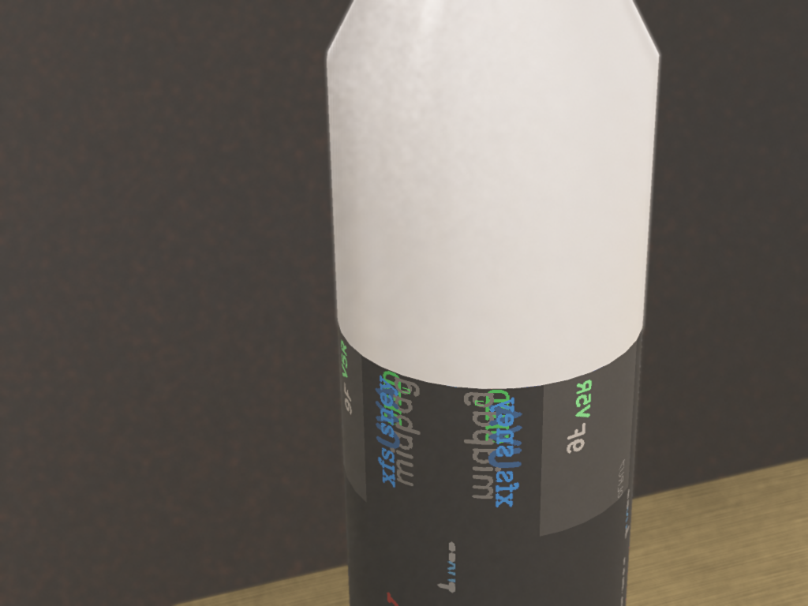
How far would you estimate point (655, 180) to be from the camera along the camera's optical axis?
98.2cm

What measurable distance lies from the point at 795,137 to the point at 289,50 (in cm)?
35.2

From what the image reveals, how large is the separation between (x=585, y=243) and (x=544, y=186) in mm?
22

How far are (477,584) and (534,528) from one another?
0.024 m

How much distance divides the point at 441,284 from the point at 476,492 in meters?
0.064

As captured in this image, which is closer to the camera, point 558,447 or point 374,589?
point 558,447

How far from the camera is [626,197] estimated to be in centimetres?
39.9

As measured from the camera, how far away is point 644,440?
42.28 inches

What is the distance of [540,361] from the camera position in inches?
15.95

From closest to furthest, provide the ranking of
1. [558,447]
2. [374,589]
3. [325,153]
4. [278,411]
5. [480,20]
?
[480,20] → [558,447] → [374,589] → [325,153] → [278,411]

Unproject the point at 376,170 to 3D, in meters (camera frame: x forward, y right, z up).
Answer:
(0.392, -0.007, 0.034)

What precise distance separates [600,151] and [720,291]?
675 millimetres

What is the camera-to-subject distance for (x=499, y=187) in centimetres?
38.1

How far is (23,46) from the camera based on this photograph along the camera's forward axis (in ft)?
2.654

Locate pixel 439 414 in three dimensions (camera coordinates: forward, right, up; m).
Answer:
(0.414, 0.009, -0.030)

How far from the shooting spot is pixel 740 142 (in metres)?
0.992

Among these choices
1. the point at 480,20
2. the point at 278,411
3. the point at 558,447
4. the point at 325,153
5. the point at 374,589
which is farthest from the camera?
the point at 278,411

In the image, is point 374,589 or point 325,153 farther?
point 325,153

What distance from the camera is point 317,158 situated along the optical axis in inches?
35.23

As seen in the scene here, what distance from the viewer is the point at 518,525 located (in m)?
0.428

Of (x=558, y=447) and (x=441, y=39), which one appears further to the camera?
(x=558, y=447)

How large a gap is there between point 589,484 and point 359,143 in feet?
0.385

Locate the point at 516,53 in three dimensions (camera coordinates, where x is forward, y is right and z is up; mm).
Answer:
(372, 27, 60)
